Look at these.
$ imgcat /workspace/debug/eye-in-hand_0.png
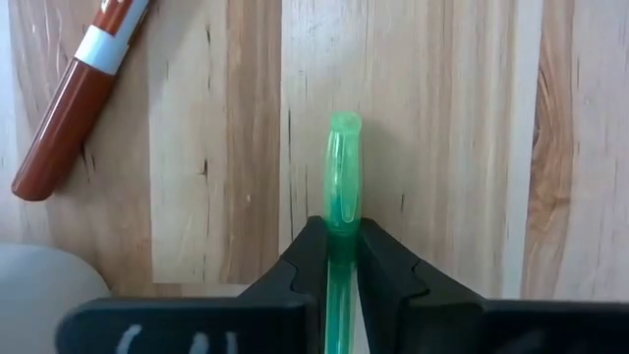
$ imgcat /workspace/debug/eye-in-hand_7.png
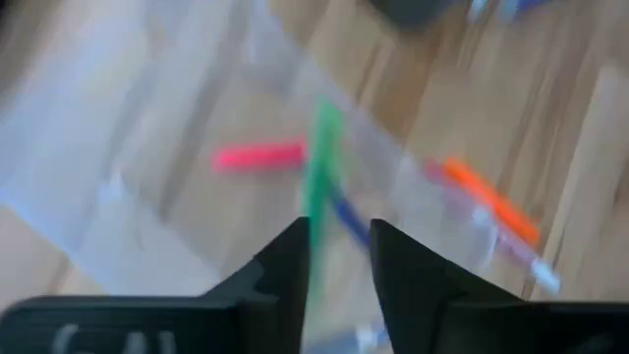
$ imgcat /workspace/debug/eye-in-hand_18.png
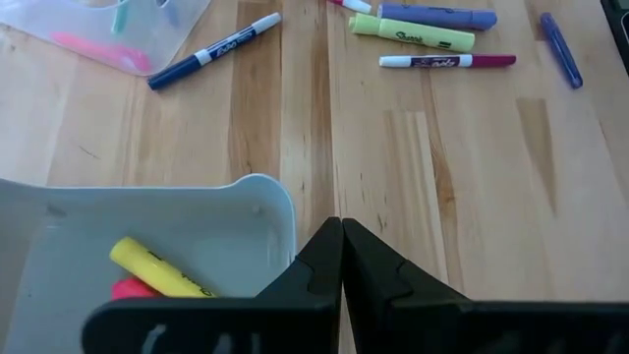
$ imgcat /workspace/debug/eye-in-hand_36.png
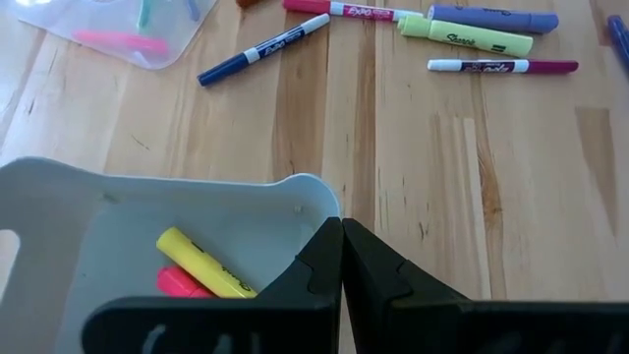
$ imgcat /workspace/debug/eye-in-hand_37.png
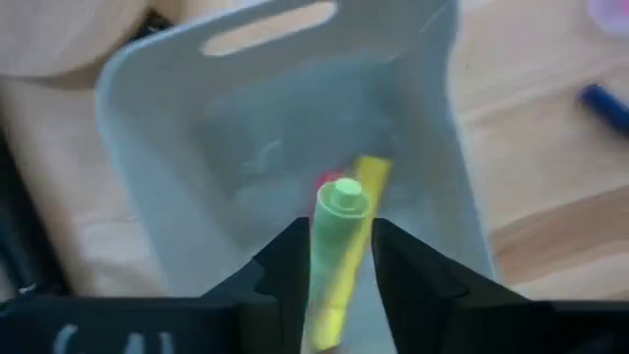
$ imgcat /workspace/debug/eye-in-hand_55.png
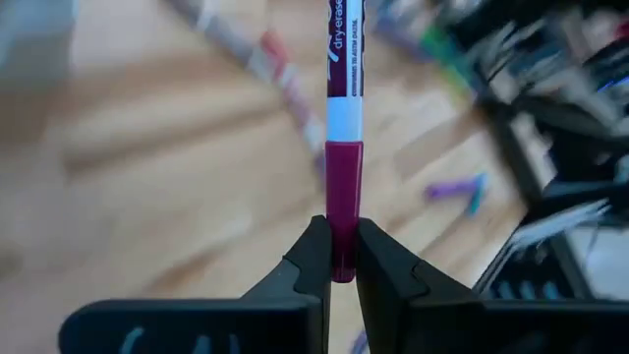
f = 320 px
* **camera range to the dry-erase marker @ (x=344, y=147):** 9.3 cm
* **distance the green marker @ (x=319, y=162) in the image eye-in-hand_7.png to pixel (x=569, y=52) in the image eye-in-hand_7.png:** 22.1 cm
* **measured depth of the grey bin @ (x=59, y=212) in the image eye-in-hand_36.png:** 21.2 cm
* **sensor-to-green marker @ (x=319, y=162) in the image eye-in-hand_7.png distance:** 22.0 cm
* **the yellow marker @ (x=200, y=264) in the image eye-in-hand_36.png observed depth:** 21.8 cm
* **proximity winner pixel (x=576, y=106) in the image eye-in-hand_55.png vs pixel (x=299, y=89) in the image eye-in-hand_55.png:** pixel (x=299, y=89) in the image eye-in-hand_55.png
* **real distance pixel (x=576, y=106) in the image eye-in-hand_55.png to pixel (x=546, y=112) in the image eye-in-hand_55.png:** 4.1 cm
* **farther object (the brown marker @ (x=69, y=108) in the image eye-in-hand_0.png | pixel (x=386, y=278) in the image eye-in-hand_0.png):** the brown marker @ (x=69, y=108) in the image eye-in-hand_0.png
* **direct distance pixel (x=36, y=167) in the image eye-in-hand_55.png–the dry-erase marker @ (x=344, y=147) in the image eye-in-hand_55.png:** 23.1 cm
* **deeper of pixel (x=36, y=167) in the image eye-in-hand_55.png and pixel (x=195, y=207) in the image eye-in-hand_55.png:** pixel (x=195, y=207) in the image eye-in-hand_55.png
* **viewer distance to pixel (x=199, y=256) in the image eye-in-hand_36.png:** 22.0 cm
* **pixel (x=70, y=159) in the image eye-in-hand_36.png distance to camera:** 25.9 cm
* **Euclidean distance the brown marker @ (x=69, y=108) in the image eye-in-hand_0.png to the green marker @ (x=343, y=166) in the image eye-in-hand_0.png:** 8.4 cm
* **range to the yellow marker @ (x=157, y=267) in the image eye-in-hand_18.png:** 21.2 cm
